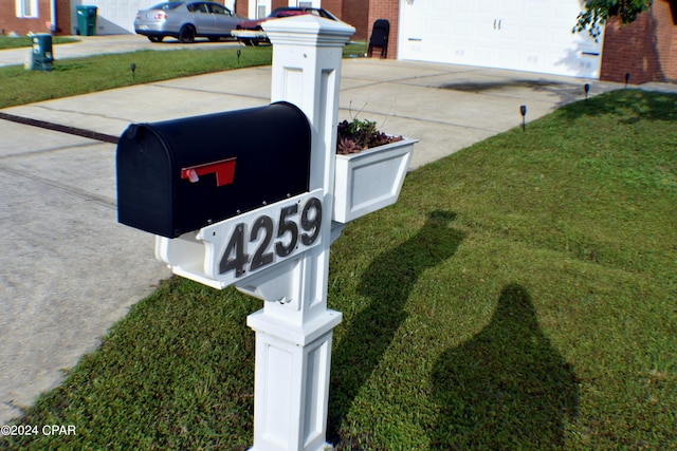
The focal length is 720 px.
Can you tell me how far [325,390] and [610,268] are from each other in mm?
3181

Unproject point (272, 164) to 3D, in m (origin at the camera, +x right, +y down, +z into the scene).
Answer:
(-0.24, -0.22, 2.59)

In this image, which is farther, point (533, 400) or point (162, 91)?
point (162, 91)

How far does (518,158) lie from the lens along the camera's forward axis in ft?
27.5

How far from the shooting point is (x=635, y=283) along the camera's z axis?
5.26 meters

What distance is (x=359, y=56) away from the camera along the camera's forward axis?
1947 cm

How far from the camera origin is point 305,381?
306 cm

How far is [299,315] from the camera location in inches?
118

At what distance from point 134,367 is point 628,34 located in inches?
561

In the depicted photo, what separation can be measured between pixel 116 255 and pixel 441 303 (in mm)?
2459

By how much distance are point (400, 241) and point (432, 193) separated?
142 centimetres

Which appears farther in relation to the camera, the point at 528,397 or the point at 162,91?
the point at 162,91

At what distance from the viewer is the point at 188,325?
177 inches

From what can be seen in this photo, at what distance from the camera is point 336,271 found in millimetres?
5324

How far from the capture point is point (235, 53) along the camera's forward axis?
60.4 ft

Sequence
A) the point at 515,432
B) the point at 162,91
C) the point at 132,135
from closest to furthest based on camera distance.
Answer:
the point at 132,135
the point at 515,432
the point at 162,91

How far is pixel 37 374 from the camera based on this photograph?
3.91 m

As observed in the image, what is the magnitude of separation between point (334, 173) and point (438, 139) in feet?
21.9

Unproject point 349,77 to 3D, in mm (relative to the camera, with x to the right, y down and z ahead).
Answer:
(227, -3030, 14711)

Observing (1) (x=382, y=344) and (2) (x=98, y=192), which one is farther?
(2) (x=98, y=192)

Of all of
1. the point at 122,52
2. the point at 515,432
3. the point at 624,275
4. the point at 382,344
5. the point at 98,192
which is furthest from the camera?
the point at 122,52

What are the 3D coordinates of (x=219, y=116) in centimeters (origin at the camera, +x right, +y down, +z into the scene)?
(-41, -37, 245)

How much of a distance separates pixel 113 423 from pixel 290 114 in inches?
73.8
